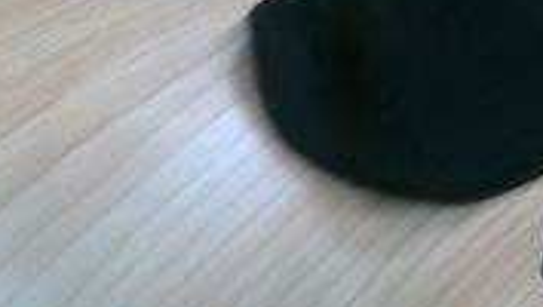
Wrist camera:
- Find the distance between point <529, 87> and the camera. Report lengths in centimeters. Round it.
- about 19 cm
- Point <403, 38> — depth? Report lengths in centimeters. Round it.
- about 18 cm
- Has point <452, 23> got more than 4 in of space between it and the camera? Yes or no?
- yes
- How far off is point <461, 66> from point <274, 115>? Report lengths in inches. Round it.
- about 2 in
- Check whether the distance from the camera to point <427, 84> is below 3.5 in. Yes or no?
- no
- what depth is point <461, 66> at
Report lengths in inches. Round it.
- about 7 in
